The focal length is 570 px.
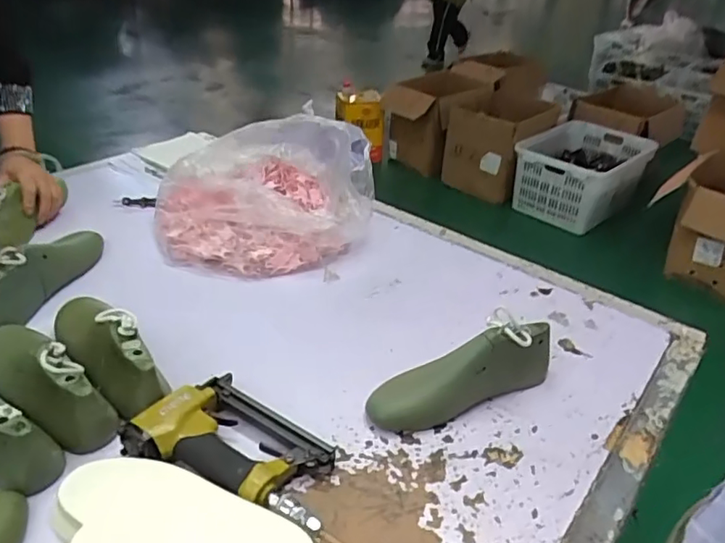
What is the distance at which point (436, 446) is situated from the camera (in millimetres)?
648

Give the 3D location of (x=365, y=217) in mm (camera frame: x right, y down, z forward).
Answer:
(6, -99, 1037)

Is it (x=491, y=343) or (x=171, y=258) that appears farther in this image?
(x=171, y=258)

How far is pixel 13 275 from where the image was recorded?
2.510 ft

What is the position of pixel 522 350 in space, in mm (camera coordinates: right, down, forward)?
(197, 97, 699)

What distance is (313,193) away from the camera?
3.646ft

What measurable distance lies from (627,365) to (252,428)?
503mm

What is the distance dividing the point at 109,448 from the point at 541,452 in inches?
18.98

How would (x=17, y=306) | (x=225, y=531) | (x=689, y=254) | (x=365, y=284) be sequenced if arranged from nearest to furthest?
(x=225, y=531) < (x=17, y=306) < (x=365, y=284) < (x=689, y=254)

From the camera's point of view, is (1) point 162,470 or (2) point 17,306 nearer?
(1) point 162,470

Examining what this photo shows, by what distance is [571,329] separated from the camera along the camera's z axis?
0.836m

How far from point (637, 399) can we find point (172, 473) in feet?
1.836

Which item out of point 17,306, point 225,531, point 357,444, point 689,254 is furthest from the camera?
point 689,254

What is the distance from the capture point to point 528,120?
108.57 inches

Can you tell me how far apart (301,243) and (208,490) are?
1.558 ft

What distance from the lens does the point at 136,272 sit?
38.41 inches

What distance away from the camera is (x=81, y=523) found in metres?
0.520

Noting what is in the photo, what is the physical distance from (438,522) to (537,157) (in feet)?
7.455

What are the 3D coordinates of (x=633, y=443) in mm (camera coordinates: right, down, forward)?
(316, 201, 663)

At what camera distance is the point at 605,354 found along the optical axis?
791mm

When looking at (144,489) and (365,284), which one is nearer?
(144,489)

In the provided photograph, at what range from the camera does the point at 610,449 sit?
0.652 metres

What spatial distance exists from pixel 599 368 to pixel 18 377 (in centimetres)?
72.0
